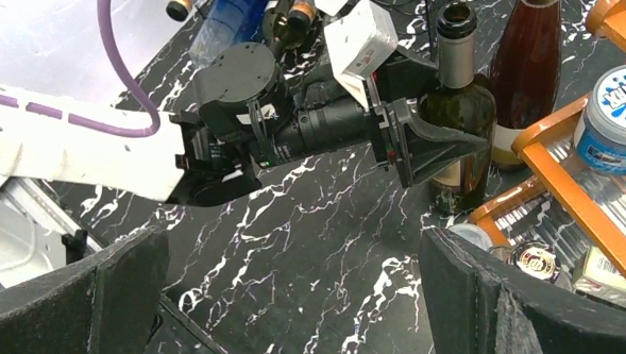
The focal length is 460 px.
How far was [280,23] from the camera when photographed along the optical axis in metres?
0.695

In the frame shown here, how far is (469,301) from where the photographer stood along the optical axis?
0.103 metres

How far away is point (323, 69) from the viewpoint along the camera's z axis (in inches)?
14.85

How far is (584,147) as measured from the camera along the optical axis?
38.6 cm

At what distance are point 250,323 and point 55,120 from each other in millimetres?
348

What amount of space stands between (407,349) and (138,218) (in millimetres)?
430

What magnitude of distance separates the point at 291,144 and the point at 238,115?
0.058m

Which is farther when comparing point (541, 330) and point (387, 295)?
point (387, 295)

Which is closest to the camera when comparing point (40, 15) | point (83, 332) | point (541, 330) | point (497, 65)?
point (541, 330)

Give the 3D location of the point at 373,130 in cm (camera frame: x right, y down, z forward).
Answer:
(4.9, -3.7, 37.2)

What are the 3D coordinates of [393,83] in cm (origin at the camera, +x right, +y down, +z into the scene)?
(7.0, -8.1, 39.9)

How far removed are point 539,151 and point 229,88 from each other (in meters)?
0.276

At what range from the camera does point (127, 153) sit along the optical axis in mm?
354

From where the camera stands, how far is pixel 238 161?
40.2 cm

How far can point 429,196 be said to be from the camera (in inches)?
22.72

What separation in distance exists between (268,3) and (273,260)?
1.281 feet

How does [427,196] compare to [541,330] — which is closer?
[541,330]

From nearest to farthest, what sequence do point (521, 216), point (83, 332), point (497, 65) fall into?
1. point (83, 332)
2. point (497, 65)
3. point (521, 216)

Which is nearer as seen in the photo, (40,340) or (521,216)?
(40,340)

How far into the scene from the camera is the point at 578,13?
649mm

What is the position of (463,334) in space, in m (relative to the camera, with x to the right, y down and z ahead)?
(0.035, 0.037, 0.106)

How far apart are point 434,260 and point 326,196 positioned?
1.623 ft

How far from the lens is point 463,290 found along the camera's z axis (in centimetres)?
10.6
